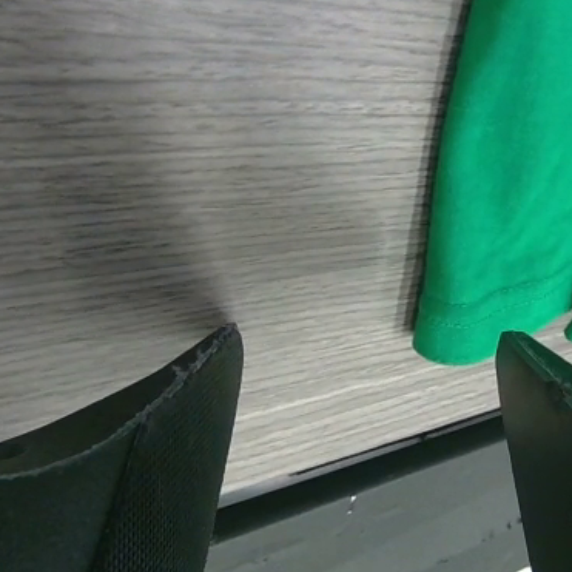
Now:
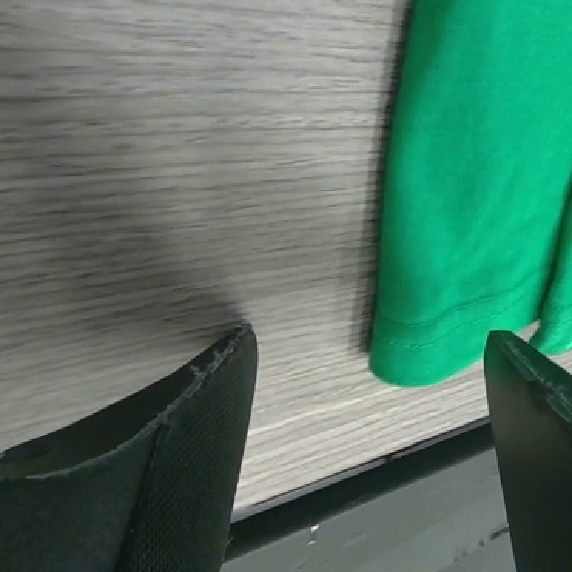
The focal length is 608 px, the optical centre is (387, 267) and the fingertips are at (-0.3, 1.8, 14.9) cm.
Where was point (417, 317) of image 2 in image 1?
[461, 298]
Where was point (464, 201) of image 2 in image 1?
[510, 188]
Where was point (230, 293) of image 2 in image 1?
[288, 268]
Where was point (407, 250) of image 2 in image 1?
[454, 234]
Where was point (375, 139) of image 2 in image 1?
[429, 127]
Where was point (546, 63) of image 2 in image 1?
out of view
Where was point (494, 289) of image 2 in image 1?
[534, 275]
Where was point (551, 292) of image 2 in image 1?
out of view
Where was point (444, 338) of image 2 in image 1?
[486, 320]
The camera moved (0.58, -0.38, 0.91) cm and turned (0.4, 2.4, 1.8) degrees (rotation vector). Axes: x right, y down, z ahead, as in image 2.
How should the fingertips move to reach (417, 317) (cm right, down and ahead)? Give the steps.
Match in image 1: (461, 298)
Lens distortion: small
With the camera's turn undone = (461, 298) rotated by (-0.4, -2.4, -1.8) degrees = (436, 300)
Disparity in x = 436 - 417 = 19 px
Pixels from centre = 436 - 387 = 49 px
Depth = (focal length × move right - pixels from centre × move ahead) / disparity = (608 × 0.58 - 49 × 0.91) / 19 = (352.64 - 44.59) / 19 = 308.05 / 19 = 16.2 cm
Right of the camera = (x - centre x) × depth / focal length = (417 - 387) × 16.2 / 608 = 0.8 cm
Down from the camera = (y - centre y) × depth / focal length = (317 - 267) × 16.2 / 608 = 1.3 cm
Offset = (right, down, depth) - fingertips = (0.8, 1.3, 16.2) - (-0.3, 1.8, 14.9) = (1.1, -0.5, 1.3) cm
Between the fingers? maybe
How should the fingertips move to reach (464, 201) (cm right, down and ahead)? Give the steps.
Match in image 1: (510, 188)
Lens distortion: small
With the camera's turn undone = (510, 188) rotated by (-0.4, -2.4, -1.8) degrees = (481, 189)
Disparity in x = 481 - 464 = 17 px
Pixels from centre = 481 - 387 = 94 px
Depth = (focal length × move right - pixels from centre × move ahead) / disparity = (608 × 0.58 - 94 × 0.91) / 17 = (352.64 - 85.54) / 17 = 267.1 / 17 = 15.7 cm
Right of the camera = (x - centre x) × depth / focal length = (464 - 387) × 15.7 / 608 = 2.0 cm
Down from the camera = (y - centre y) × depth / focal length = (201 - 267) × 15.7 / 608 = -1.7 cm
Offset = (right, down, depth) - fingertips = (2.0, -1.7, 15.7) - (-0.3, 1.8, 14.9) = (2.3, -3.5, 0.8) cm
Between the fingers? no
